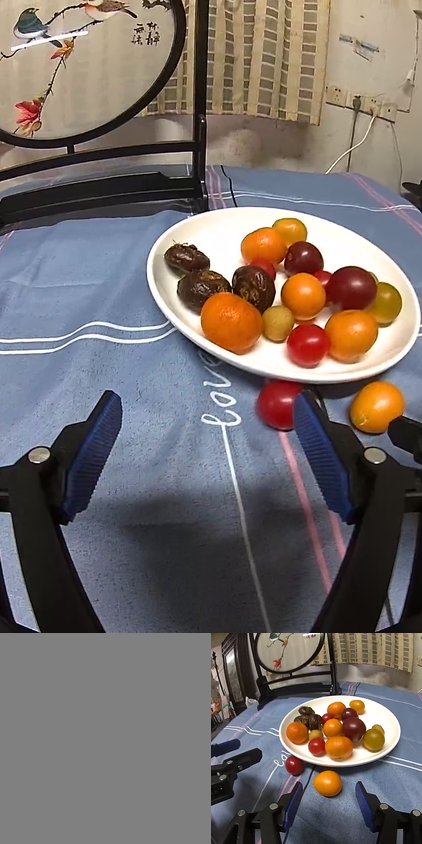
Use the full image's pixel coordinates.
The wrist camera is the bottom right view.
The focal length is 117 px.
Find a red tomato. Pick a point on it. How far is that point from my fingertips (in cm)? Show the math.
Where the fingertips would meet: at (330, 786), depth: about 12.9 cm
Red tomato: at (294, 765), depth: about 17.5 cm
Forward = object depth - fingertip depth = 17.5 - 12.9 = 4.6 cm
Right of the fingertips: about -5.5 cm
Down from the fingertips: about -1.9 cm
Total distance = sqrt(forward^2 + right^2 + down^2) = sqrt(4.6^2 + (-5.5)^2 + (-1.9)^2) = 7.4 cm
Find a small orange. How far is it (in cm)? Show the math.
Position in the image: (327, 783)
Edge pixels: (313, 783), (342, 783)
Size in pixels = 342 - 313 = 29 px
True size: about 3.8 cm
Distance from the camera = focal length * true size / size in pixels = 117 * 3.8 / 29 = 15.3 cm
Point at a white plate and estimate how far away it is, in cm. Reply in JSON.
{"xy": [389, 750], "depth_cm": 15.9}
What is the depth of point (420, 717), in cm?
27.4
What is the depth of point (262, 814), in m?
0.063
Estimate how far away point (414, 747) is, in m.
0.201
